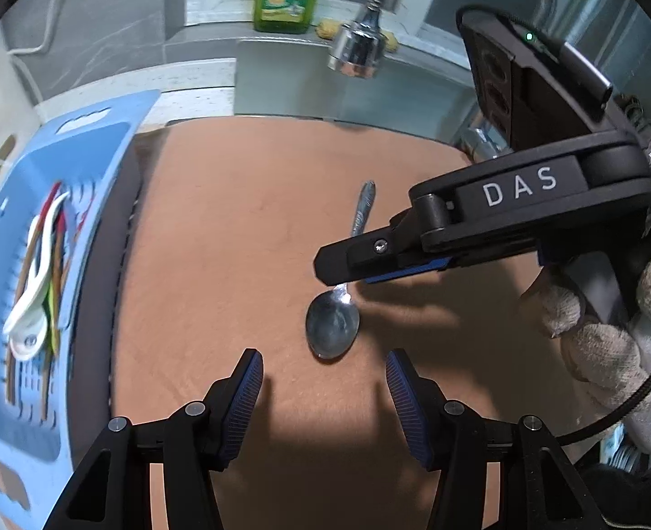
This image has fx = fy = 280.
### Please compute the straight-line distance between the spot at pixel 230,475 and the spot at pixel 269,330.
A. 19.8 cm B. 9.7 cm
B. 9.7 cm

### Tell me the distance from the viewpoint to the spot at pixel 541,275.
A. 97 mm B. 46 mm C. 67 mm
A. 97 mm

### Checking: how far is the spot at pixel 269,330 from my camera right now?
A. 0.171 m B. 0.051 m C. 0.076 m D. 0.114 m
A. 0.171 m

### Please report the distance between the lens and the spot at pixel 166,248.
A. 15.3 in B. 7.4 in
B. 7.4 in

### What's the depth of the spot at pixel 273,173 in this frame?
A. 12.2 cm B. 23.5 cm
B. 23.5 cm

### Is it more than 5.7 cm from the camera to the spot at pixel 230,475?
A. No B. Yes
B. Yes

